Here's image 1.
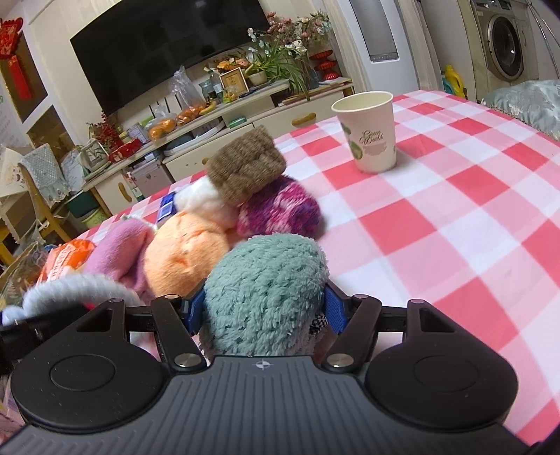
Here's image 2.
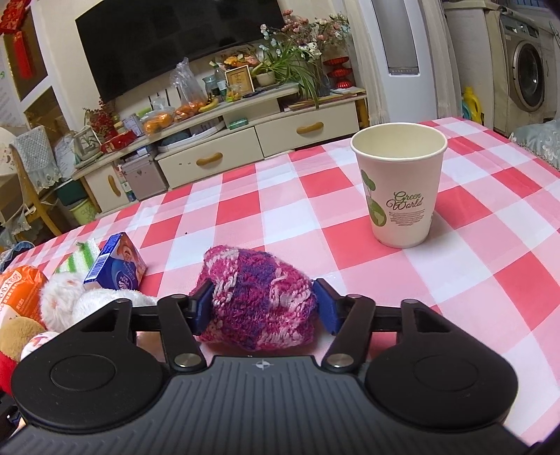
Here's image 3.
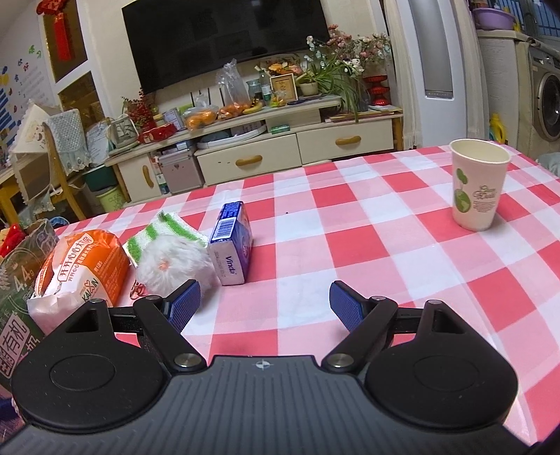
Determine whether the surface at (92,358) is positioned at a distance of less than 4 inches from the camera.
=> yes
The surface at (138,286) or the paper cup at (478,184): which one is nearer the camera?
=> paper cup at (478,184)
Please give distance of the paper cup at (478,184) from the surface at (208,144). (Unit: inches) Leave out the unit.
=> 51.1
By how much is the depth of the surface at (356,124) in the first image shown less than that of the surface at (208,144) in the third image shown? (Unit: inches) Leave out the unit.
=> 41.6
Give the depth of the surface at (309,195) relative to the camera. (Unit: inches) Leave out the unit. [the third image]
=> 13.7
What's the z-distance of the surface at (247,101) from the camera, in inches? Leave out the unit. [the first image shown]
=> 50.0
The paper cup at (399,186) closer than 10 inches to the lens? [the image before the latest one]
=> yes
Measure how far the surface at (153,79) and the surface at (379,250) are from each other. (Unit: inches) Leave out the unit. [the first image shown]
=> 65.7
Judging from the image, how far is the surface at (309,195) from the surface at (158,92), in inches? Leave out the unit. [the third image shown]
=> 58.7
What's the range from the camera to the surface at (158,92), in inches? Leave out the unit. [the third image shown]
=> 54.9
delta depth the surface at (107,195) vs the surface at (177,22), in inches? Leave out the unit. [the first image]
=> 15.5
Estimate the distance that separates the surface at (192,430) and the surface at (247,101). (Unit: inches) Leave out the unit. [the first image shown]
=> 55.3
